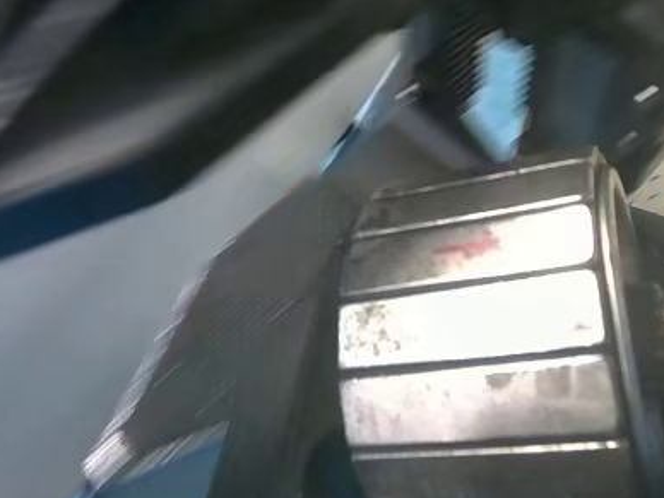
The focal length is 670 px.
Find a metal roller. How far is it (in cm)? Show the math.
Pixel: (480, 341)
Opposite edges: (341, 395), (616, 357)
Size in pixels = √((616 − 341)² + (395 − 357)²) = 278 px
Physical size ≈ 2.7 cm
Distance from the camera = focal length × physical size / size in pixels = 670 × 2.7 / 278 = 6.5 cm
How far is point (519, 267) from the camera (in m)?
0.07
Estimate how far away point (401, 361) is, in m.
0.07
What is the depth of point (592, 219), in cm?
6.8
